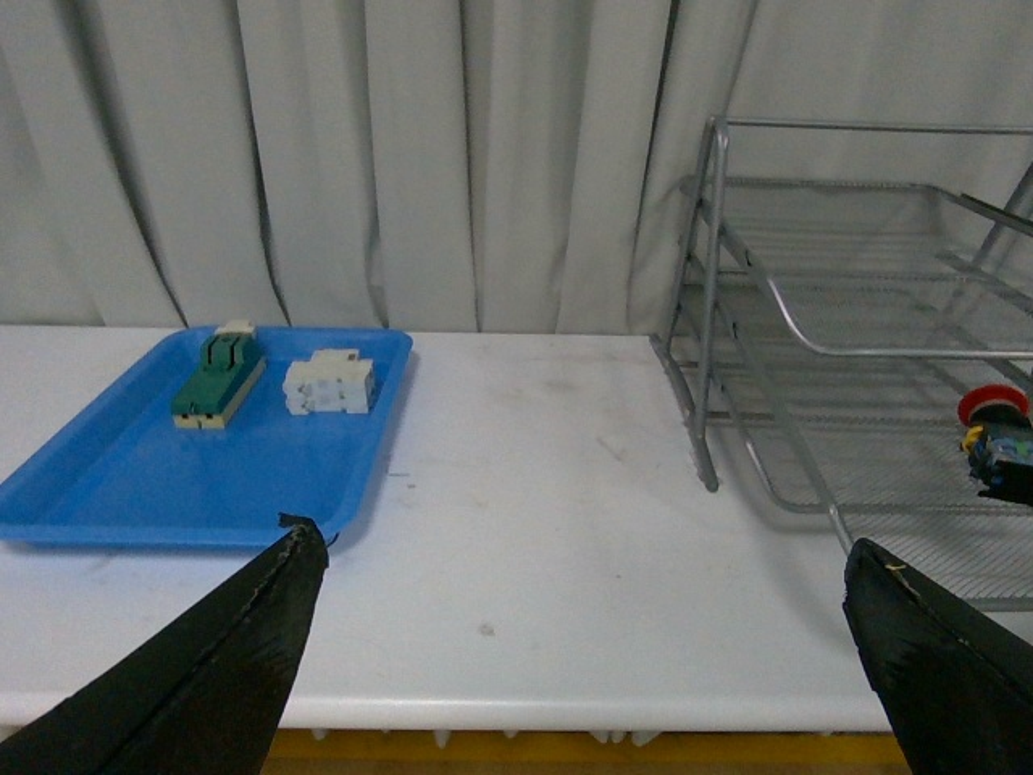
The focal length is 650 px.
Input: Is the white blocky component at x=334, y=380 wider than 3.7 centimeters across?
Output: yep
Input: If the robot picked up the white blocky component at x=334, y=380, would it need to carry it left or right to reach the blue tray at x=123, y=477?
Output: left
